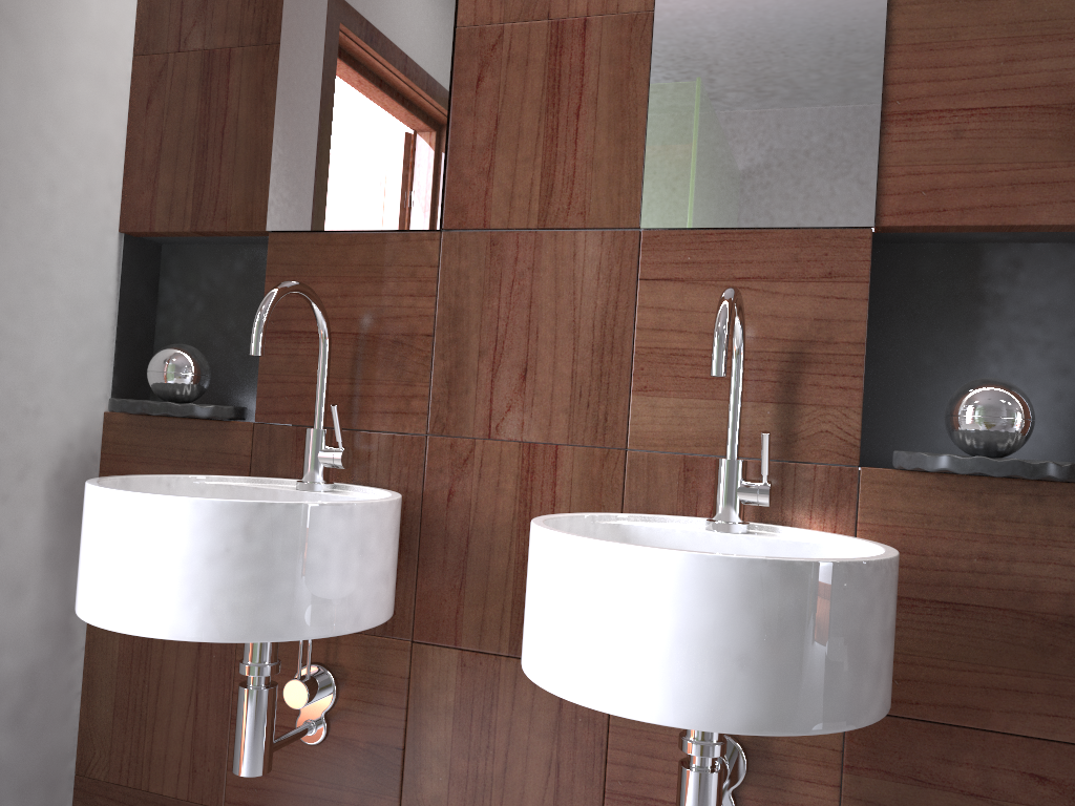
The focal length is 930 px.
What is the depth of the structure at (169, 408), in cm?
159.2
